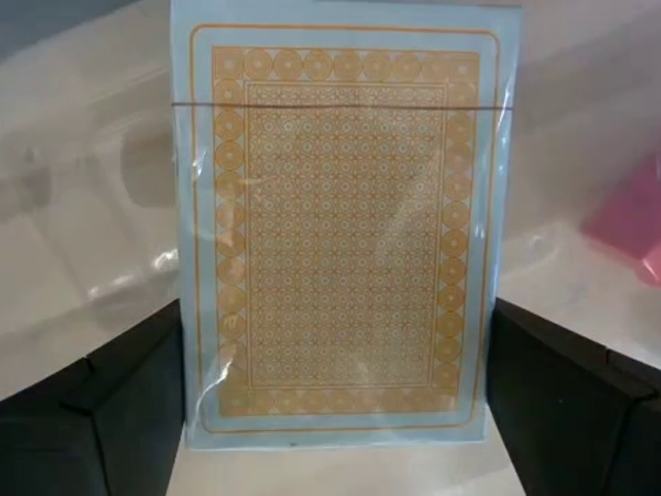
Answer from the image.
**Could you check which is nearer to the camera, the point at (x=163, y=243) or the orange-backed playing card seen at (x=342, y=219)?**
orange-backed playing card seen at (x=342, y=219)

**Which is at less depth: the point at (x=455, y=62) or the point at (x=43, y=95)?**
point at (x=455, y=62)

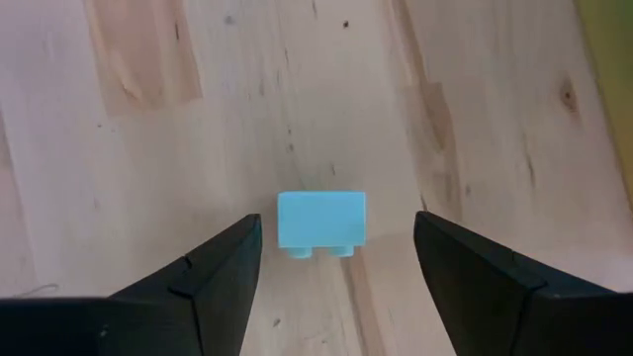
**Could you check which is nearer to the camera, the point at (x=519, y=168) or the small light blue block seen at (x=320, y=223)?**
small light blue block seen at (x=320, y=223)

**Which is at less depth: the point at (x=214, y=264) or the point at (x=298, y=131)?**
point at (x=214, y=264)

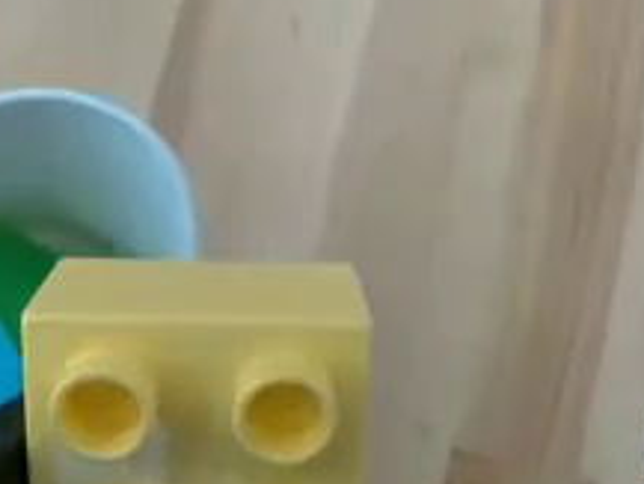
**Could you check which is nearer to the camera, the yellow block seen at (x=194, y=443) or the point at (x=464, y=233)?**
yellow block seen at (x=194, y=443)

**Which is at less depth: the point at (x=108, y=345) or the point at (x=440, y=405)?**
point at (x=108, y=345)

